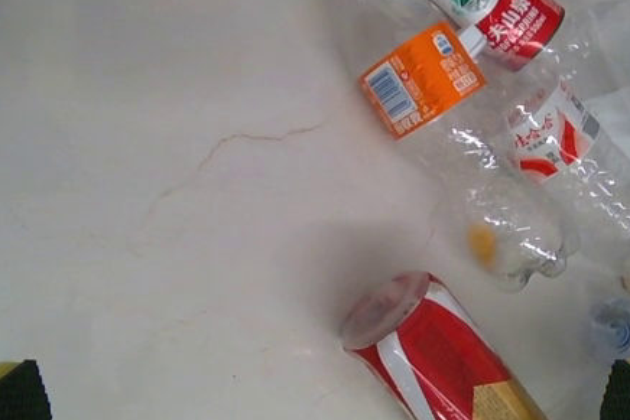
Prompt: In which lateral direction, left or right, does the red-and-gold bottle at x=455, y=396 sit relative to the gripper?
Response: right

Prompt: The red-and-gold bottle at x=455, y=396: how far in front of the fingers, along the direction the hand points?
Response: about 15cm

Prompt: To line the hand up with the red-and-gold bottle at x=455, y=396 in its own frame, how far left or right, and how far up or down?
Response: right 7cm / down 16cm

